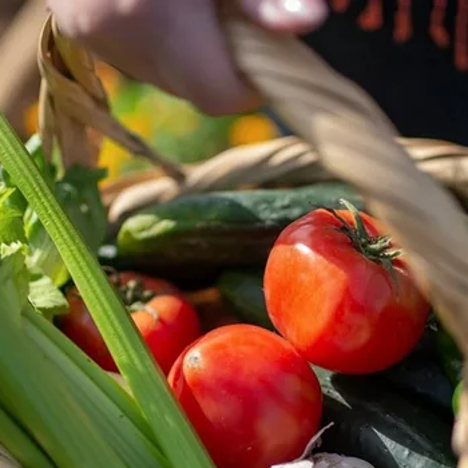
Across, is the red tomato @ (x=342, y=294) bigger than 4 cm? Yep.
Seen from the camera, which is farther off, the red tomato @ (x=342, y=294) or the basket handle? The red tomato.
